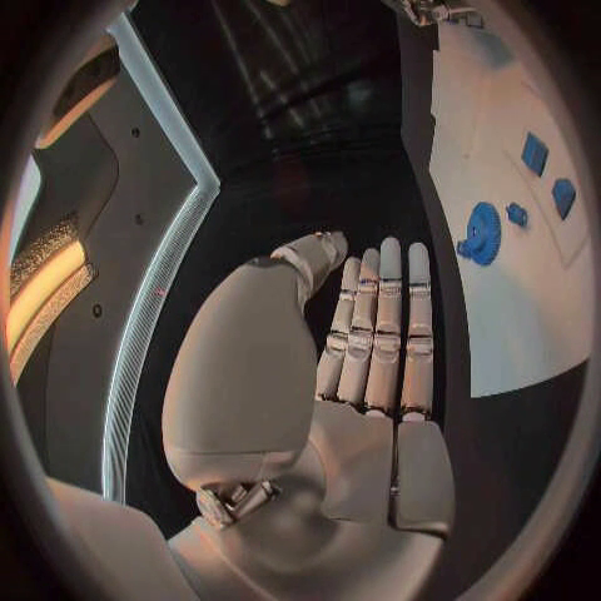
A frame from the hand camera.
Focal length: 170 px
The camera is separated from pixel (199, 215) by 1.44 m.
From where the picture was taken, pixel (174, 241) is about 1.28 m away.
The camera is separated from pixel (165, 219) by 1.20 m.
Along the camera's viewing axis, pixel (157, 276) is 1.19 m out.
Pixel (168, 252) is at a depth of 1.25 m.
In this image, the depth of pixel (192, 214) is roughly 1.38 m.
